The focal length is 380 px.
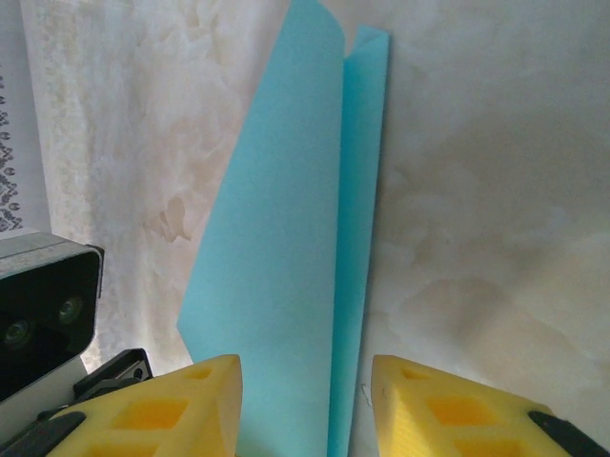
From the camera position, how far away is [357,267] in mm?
118

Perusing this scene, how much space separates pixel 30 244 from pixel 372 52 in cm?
12.3

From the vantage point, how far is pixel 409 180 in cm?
10.3

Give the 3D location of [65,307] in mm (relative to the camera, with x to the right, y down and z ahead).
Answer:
(-81, 25, 126)

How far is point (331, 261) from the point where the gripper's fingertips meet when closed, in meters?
0.038

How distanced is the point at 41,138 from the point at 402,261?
67.4cm

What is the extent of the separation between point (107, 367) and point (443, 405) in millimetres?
153

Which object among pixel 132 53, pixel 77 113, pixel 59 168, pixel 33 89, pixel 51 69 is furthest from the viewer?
pixel 33 89

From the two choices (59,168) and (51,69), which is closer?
(51,69)

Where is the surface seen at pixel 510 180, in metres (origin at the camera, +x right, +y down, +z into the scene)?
(0.046, -0.012, 0.084)

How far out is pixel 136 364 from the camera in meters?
0.180

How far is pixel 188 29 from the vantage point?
0.188 metres

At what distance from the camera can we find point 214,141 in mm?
180

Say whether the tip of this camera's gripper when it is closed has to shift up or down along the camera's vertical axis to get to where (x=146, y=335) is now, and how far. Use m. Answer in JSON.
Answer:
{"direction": "down", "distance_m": 0.047}

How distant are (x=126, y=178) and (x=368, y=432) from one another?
253 mm

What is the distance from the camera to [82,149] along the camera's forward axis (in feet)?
1.273

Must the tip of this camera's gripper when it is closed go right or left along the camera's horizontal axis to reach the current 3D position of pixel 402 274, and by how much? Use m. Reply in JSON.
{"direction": "right", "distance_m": 0.027}

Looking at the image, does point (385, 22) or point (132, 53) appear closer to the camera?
point (385, 22)

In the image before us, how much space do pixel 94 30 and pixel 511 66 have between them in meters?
0.343

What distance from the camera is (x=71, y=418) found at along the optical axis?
62mm

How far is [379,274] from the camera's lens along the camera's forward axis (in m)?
0.114

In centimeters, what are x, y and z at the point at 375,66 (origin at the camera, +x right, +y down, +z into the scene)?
(2.0, -4.7, 10.5)

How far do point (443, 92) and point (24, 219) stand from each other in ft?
2.456

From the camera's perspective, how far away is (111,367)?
17.0 cm

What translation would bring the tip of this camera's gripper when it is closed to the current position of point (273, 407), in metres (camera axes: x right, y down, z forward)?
(-0.012, 0.028, 0.041)

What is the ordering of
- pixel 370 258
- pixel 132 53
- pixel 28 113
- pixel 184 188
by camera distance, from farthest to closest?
pixel 28 113 > pixel 132 53 > pixel 184 188 > pixel 370 258

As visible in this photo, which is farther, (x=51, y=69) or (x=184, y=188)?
(x=51, y=69)
